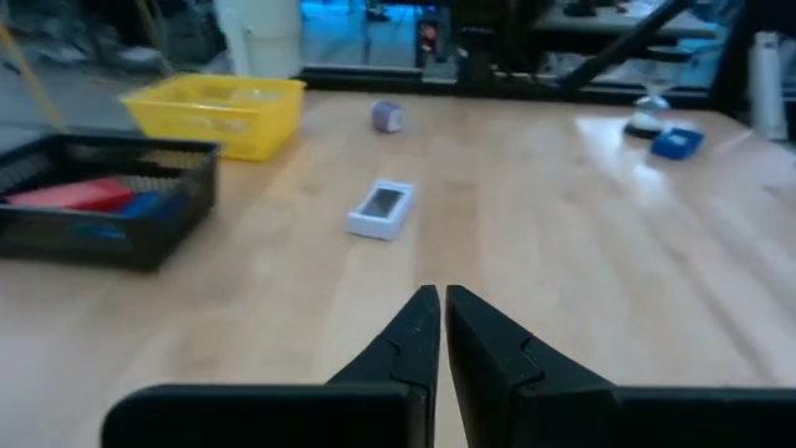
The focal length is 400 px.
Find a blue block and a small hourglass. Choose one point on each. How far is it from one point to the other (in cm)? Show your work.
Blue block: at (675, 144), depth: about 43.7 cm
Small hourglass: at (662, 67), depth: about 46.3 cm
Gap in the image plane: about 9.5 cm
Depth gap = 46.3 - 43.7 = 2.6 cm
Distance = sqrt(gap in the image plane^2 + depth gap^2) = sqrt(9.5^2 + 2.6^2) = 9.8 cm
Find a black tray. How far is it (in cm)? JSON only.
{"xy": [164, 166], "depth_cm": 32.4}
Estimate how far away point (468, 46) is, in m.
0.604
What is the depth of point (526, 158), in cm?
43.4
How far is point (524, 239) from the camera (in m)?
0.309
